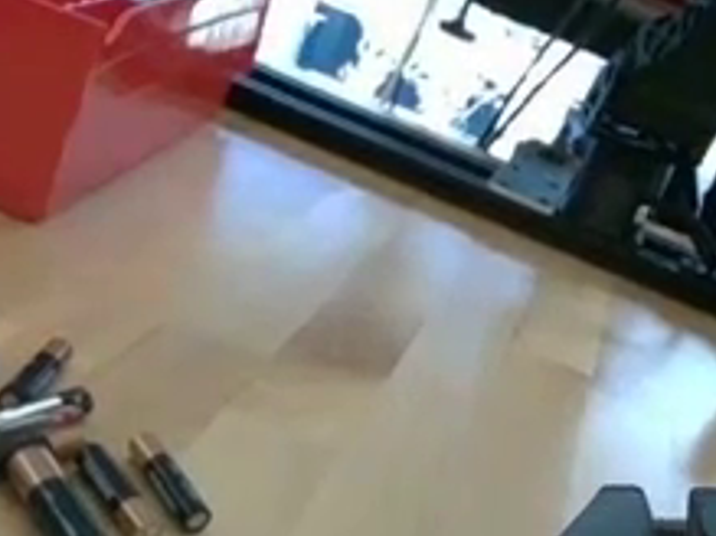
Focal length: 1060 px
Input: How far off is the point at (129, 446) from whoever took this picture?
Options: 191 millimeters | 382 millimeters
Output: 382 millimeters
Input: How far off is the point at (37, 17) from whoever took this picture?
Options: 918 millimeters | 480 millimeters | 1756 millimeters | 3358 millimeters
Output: 480 millimeters
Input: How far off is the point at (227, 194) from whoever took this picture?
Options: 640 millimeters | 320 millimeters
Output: 640 millimeters
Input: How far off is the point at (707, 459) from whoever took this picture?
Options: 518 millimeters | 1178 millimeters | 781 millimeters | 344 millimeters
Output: 518 millimeters
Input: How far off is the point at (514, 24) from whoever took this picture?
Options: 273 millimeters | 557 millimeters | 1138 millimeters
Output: 1138 millimeters
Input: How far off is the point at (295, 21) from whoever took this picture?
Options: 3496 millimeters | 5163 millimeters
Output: 3496 millimeters
